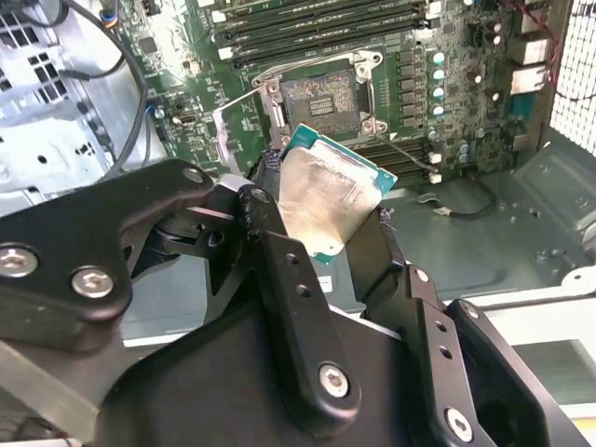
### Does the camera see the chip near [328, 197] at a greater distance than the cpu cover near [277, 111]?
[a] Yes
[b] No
b

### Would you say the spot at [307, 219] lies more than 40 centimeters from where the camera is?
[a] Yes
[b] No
b

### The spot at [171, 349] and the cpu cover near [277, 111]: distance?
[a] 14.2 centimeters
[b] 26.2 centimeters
b

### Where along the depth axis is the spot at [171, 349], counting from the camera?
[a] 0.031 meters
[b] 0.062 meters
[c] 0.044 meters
b

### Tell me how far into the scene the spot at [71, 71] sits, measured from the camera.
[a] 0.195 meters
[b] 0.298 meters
b

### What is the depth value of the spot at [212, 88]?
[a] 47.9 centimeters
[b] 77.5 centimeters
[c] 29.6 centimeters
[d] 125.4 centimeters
c

